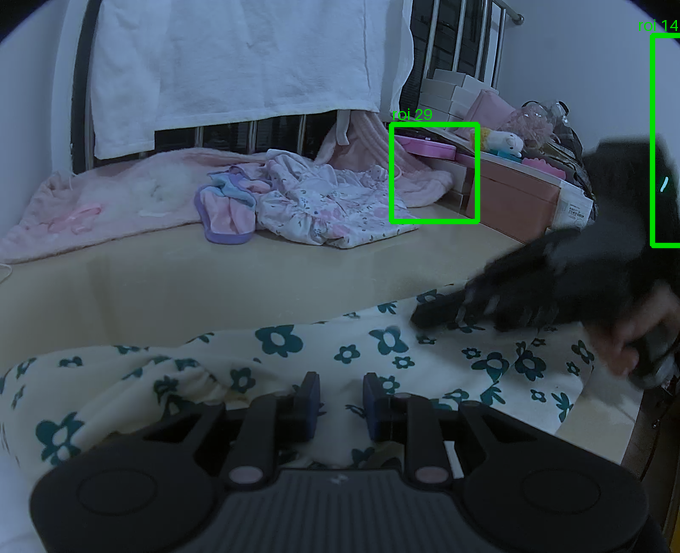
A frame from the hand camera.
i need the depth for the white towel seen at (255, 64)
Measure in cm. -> 50.5
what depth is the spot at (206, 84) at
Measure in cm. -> 47.8
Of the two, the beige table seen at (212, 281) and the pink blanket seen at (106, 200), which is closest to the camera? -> beige table
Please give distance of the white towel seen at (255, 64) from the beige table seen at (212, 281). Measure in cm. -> 55.3
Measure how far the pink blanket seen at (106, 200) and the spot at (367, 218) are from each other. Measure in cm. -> 39.3
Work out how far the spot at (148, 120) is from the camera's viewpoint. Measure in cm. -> 44.2
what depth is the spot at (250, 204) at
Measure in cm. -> 37.8
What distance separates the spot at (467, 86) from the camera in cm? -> 64.8
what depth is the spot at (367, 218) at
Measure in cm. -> 40.5
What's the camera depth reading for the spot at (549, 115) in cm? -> 50.3
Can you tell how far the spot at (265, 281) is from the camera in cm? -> 27.1
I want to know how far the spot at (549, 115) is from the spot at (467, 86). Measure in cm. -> 25.3
